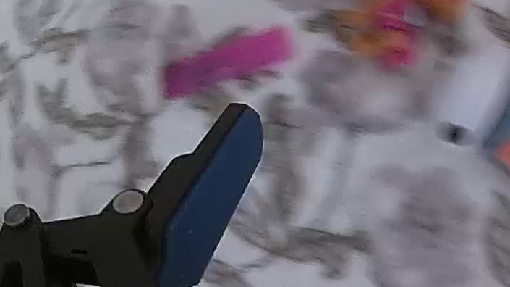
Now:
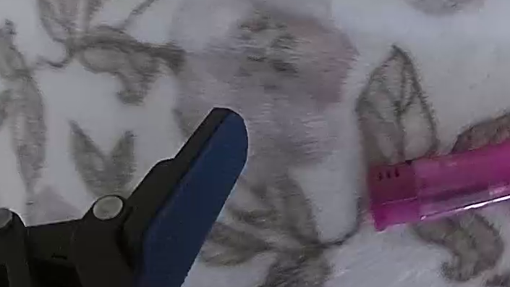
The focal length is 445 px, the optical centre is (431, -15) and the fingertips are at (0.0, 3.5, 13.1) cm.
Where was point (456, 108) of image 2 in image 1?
[207, 31]
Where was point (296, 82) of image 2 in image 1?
[133, 32]
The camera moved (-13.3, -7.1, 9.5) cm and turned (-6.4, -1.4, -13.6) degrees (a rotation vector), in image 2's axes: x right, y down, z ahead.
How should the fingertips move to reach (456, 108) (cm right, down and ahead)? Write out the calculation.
Same point in image 1: (207, 31)
Lens distortion: too large to triangulate
Depth ≈ 14.4 cm
Right of the camera = (x - centre x) × depth / focal length = (456 - 431) × 14.4 / 445 = 0.8 cm
Down from the camera = (y - centre y) × depth / focal length = (108 - (-15)) × 14.4 / 445 = 4.0 cm
Offset = (right, down, depth) - fingertips = (0.8, 4.0, 14.4) - (0.0, 3.5, 13.1) = (0.8, 0.5, 1.3) cm
Is that point where the fingertips would close? maybe
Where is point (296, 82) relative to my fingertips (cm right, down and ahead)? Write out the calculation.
Same point in image 1: (133, 32)
Lens distortion: noticeable, but triangulation still works here
With the camera's turn undone = (133, 32) rotated by (6.4, 1.4, 13.6) degrees = (151, -87)
Shift in y = -87 - 82 = -169 px
Pixels from centre = -87 - (-15) = -72 px
Depth = (focal length × move down - pixels from centre × move ahead) / shift = (445 × (-7.1) - (-72) × 9.5) / (-169) = (-3159.5 - (-684)) / (-169) = -2475.5 / (-169) = 14.6 cm
Right of the camera ≈ -4.7 cm
Down from the camera ≈ 3.4 cm
Offset = (right, down, depth) - fingertips = (-4.7, 3.4, 14.6) - (0.0, 3.5, 13.1) = (-4.7, -0.1, 1.5) cm
Is that point where the fingertips would close? no
